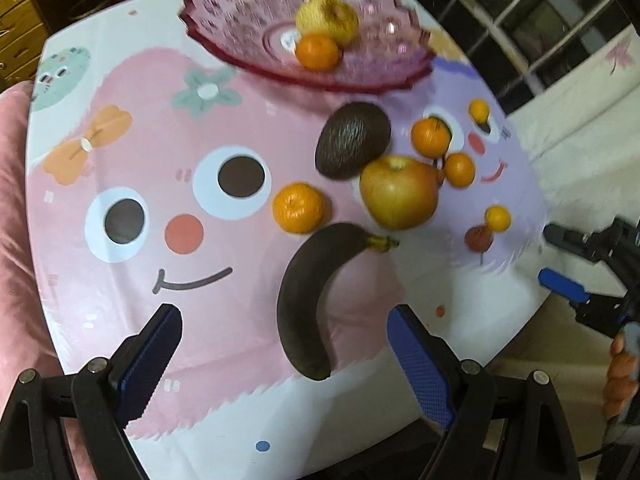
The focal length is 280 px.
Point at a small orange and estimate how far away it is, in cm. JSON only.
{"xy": [299, 205], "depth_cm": 20.8}
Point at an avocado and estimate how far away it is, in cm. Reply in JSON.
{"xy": [355, 136], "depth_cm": 21.2}
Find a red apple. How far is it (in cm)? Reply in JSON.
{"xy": [398, 187], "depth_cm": 19.6}
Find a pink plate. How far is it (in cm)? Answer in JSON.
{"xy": [238, 12], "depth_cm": 26.0}
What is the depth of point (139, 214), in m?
0.223
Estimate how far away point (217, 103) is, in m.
0.254
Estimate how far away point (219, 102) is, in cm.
25.5
